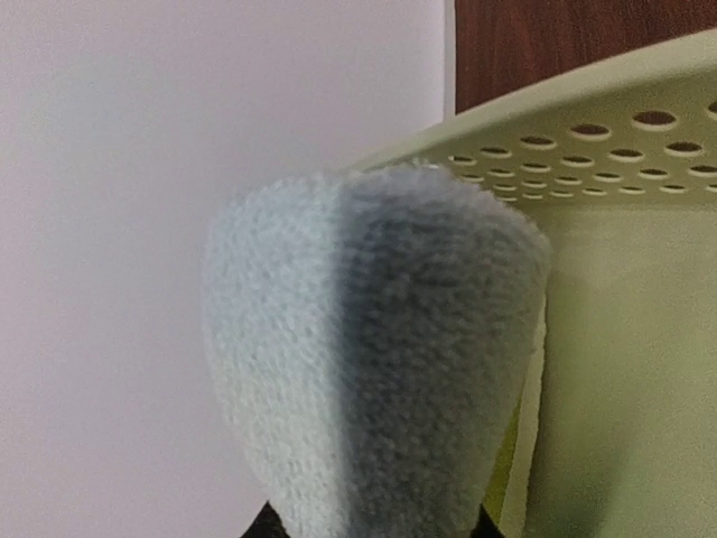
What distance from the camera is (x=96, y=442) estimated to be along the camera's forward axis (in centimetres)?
18.9

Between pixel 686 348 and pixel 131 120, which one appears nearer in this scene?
pixel 686 348

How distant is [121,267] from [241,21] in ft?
0.56

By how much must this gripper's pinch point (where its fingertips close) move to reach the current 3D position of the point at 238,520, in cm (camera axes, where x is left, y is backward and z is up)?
(9.8, -13.7, -12.6)

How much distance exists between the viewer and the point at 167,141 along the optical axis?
7.52 inches

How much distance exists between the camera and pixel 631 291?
11.3 cm

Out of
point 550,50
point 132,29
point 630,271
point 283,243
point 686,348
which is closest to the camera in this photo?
point 283,243

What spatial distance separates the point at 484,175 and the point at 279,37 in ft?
0.59

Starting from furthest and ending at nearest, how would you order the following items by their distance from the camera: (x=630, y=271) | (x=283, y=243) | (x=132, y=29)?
(x=132, y=29) → (x=630, y=271) → (x=283, y=243)

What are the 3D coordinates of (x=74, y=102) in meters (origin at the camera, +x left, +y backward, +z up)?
(0.179, -0.164, 0.109)

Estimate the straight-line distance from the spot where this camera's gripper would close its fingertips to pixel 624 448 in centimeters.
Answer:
9.5

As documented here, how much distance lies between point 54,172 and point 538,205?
10.39 inches

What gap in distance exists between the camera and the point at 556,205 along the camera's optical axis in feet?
0.46

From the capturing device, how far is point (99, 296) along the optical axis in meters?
0.18

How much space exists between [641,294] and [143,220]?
0.24 meters

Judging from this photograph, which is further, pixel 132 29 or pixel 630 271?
pixel 132 29

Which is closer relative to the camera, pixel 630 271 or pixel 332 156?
pixel 630 271

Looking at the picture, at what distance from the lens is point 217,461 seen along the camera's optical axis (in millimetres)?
222

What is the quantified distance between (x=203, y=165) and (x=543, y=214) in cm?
18.5

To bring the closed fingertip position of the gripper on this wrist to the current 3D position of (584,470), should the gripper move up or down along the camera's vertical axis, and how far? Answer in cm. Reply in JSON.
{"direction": "down", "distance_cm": 2.4}

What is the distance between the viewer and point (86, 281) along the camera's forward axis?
0.595 feet

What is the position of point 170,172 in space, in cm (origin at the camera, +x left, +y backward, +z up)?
(11.6, -19.4, 6.4)

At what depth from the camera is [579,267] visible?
0.14 m

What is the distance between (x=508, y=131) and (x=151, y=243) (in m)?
0.20

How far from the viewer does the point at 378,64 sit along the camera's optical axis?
23.2 centimetres

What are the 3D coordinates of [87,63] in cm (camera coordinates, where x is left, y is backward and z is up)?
(17.5, -16.3, 13.5)

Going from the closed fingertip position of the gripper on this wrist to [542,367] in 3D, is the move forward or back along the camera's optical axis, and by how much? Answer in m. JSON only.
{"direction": "forward", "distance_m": 0.057}
